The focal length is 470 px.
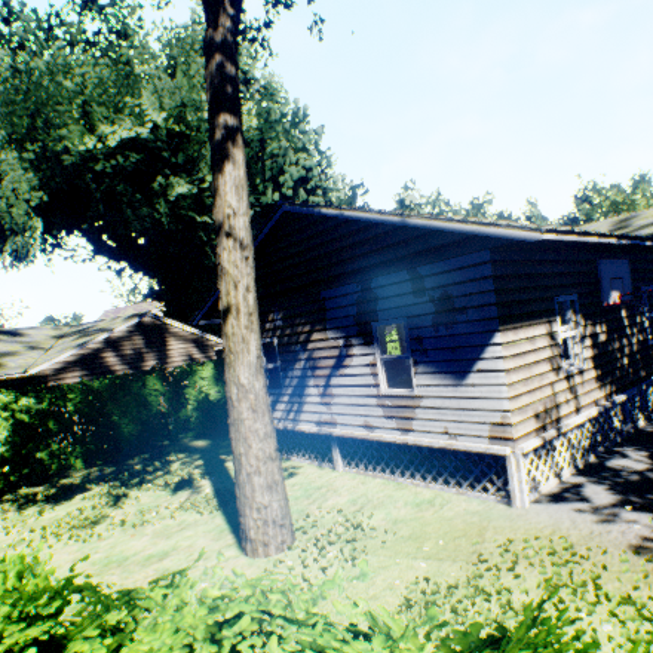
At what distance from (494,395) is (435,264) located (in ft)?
8.64

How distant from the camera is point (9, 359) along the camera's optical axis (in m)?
20.4

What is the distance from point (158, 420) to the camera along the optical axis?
1807 centimetres

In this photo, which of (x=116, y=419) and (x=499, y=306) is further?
(x=116, y=419)

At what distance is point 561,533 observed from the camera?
6.73m

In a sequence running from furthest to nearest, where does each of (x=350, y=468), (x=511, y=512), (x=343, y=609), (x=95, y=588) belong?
(x=350, y=468)
(x=511, y=512)
(x=95, y=588)
(x=343, y=609)

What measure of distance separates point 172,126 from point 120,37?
53.1ft

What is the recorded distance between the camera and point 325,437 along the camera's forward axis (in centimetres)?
1227

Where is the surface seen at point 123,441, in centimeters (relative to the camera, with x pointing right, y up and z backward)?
(-705, -409, -1730)

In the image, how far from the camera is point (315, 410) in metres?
12.3

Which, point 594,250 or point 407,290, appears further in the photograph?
point 594,250

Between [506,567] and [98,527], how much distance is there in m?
8.60

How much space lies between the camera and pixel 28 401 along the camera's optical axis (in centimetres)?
1568

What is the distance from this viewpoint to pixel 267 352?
654 inches

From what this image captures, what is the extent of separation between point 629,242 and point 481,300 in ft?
11.0

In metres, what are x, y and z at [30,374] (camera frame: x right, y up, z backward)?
(-12.47, -2.10, -21.32)

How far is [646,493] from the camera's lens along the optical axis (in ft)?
24.9

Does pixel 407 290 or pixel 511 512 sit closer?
pixel 511 512

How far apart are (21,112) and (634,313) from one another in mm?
23357

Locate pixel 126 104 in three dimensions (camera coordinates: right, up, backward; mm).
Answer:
(-9532, 10696, -24310)

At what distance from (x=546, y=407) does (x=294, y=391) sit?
6691mm

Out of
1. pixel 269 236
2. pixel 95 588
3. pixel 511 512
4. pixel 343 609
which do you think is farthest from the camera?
pixel 269 236

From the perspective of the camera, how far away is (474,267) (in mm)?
8137
